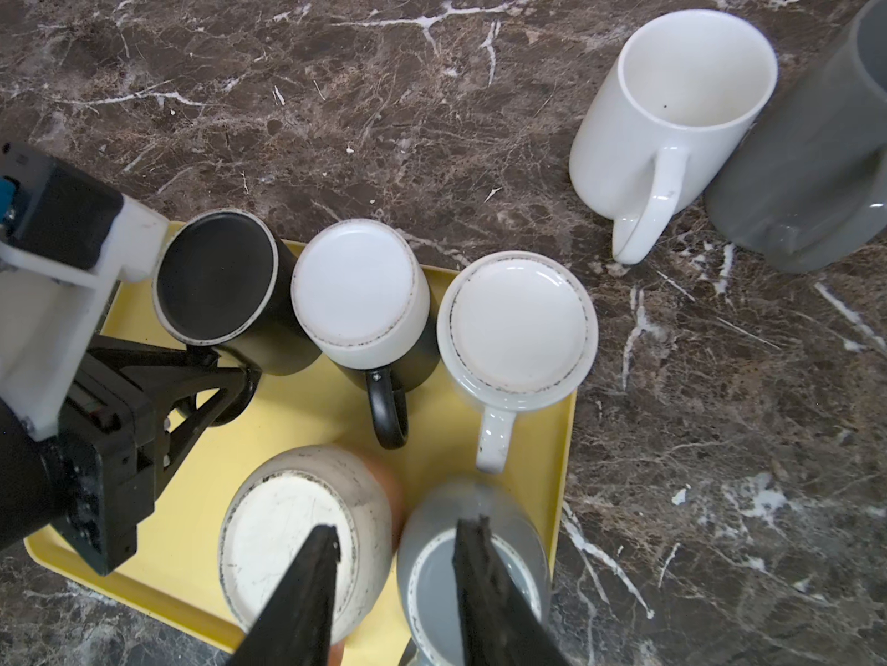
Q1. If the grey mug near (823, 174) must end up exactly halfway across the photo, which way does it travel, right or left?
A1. left

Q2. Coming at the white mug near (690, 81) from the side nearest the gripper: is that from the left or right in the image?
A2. left

